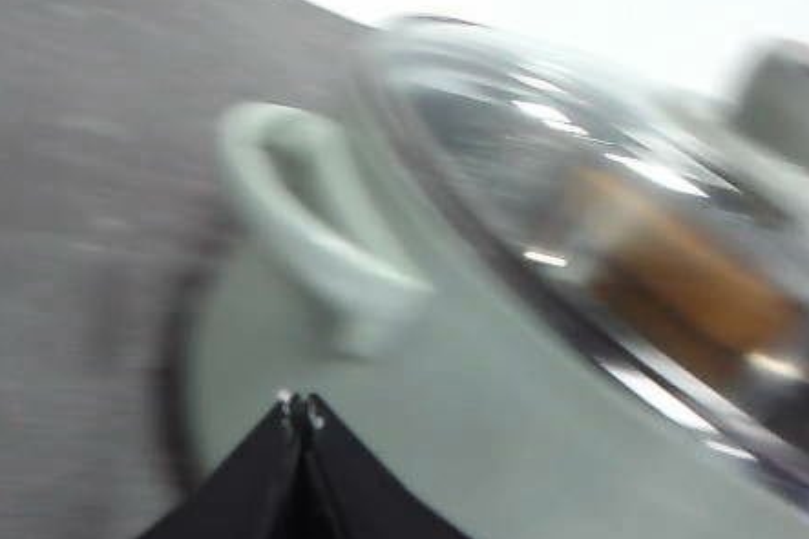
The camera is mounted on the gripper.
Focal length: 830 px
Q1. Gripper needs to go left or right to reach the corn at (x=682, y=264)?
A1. right

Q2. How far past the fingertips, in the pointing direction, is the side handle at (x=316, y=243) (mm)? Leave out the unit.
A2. 54

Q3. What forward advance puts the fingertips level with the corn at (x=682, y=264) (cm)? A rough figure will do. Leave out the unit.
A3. 9

